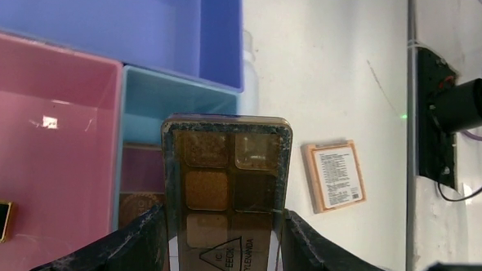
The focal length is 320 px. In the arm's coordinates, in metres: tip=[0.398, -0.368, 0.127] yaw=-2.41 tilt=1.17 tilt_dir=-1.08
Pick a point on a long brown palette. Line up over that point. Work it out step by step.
Long brown palette: pixel (225, 234)
Going straight down, the gripper lands at: (223, 215)
Offset right in the picture ≈ -0.004 m
Offset up in the picture ≈ -0.009 m
Picture right, in the arm's axes = (cos(yaw), sin(yaw)) = (cos(-2.41), sin(-2.41)) = (-0.744, -0.668)
Picture up, in the arm's axes = (-sin(yaw), cos(yaw)) = (0.668, -0.744)
Move = offset right × picture right + offset up × picture up = -0.004 × (-0.744, -0.668) + (-0.009) × (0.668, -0.744) = (-0.003, 0.009) m
New position = tip + move = (0.398, -0.368) + (-0.003, 0.009) = (0.395, -0.359) m
Distance to move = √((-0.003)² + 0.009²) = 0.009 m
Already lined up (within 0.02 m)? 0.009 < 0.02, so yes
